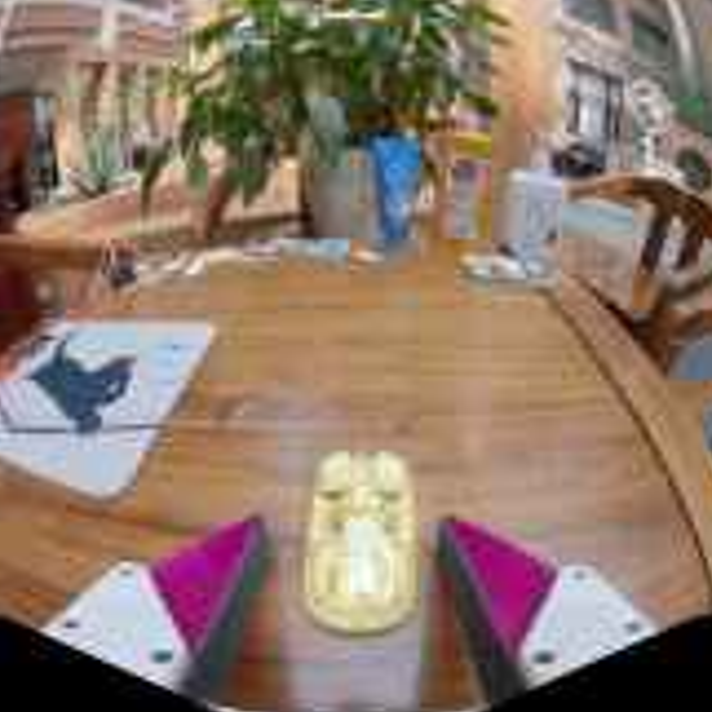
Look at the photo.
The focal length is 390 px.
Q: closer to camera: the point at (325,634) or the point at (302,391)?
A: Looking at the point at (325,634) and the point at (302,391), what sits nearer the lens is the point at (325,634).
Q: What's the distance to the point at (413,192) from the camera position, in cm? No need to be exact.
A: The camera depth at the point at (413,192) is 48 centimetres.
Q: the depth at the point at (510,245), in cm? No need to be exact.
A: From where the picture was taken, the point at (510,245) is about 52 centimetres away.
Q: what's the real distance the point at (413,192) to the point at (510,245)
Use cm. No need to be exact.
A: The straight-line distance between the point at (413,192) and the point at (510,245) is 16 centimetres.
Q: Who is nearer to the camera, the point at (99,174) or the point at (117,546)?
A: Between the point at (99,174) and the point at (117,546), the lens is nearest to the point at (117,546).
Q: Estimate how far from the lens the point at (302,413) is. Use cm. No need to be exact.
A: The point at (302,413) is at a depth of 27 centimetres.
Q: What's the straight distance from the point at (99,174) over to the point at (302,391), in cm? No need to be exact.
A: The point at (99,174) and the point at (302,391) are 301 centimetres apart.
